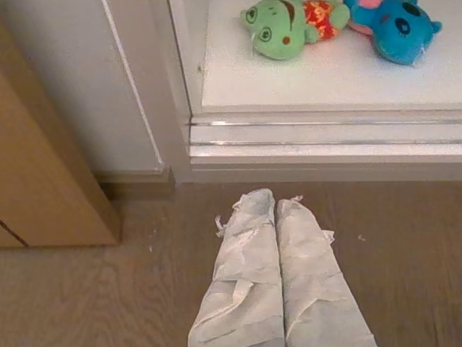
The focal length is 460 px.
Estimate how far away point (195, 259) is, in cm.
78.3
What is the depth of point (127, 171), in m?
0.786
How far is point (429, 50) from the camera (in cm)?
84.7
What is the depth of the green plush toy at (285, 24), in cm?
85.6
